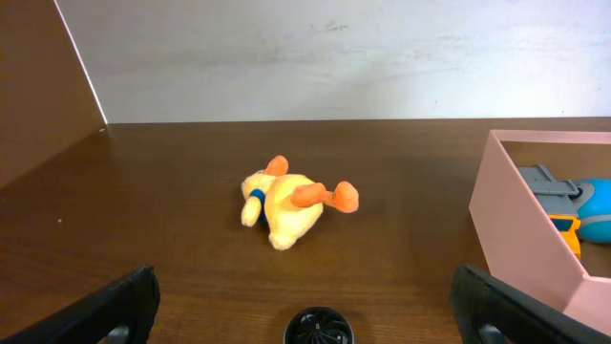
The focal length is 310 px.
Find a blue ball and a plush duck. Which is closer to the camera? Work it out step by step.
Blue ball: at (593, 202), depth ≈ 27.6 cm
Plush duck: at (284, 197), depth ≈ 32.2 cm
Comparison: 27.6 < 32.2
Closer: blue ball
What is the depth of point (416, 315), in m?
0.261
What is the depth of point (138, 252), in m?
0.350
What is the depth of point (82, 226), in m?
0.395
